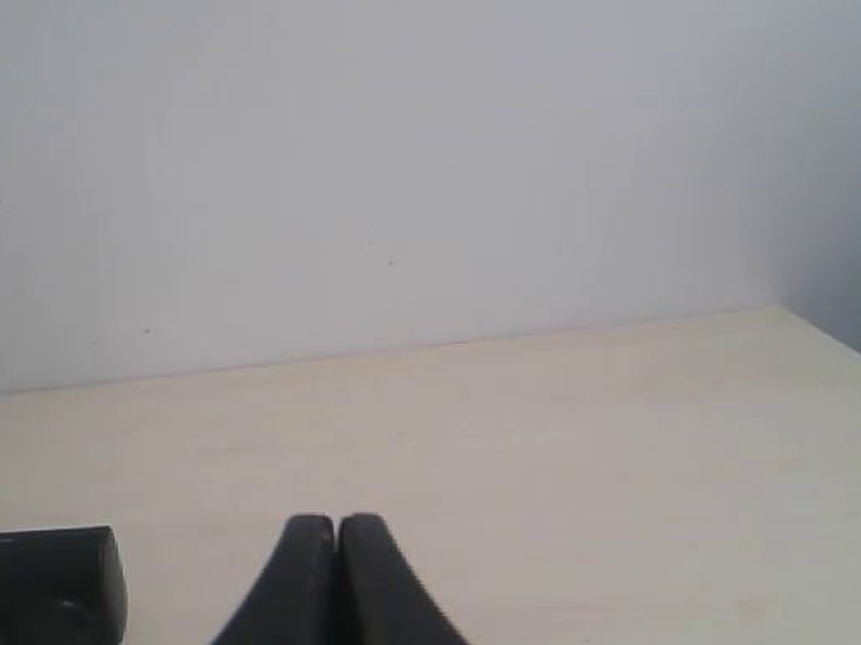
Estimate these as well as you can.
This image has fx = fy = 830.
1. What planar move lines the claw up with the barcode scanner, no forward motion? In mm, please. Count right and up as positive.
-140, -177
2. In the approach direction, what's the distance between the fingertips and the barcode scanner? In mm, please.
224
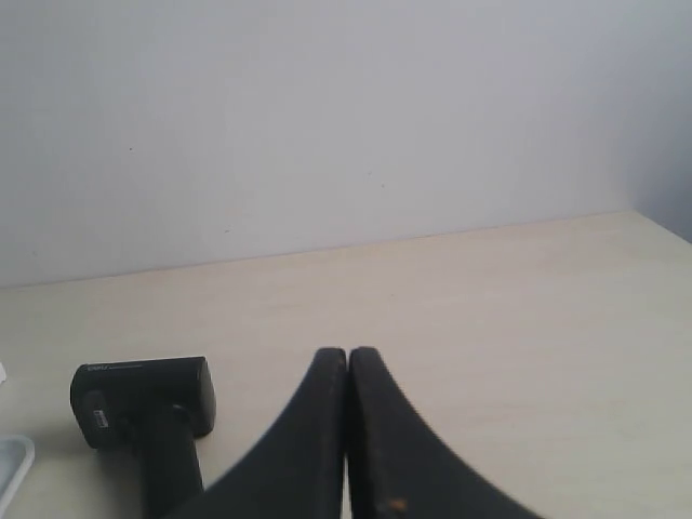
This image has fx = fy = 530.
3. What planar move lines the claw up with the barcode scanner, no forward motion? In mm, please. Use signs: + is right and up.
-136, -178
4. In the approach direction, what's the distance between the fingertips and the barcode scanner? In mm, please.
224
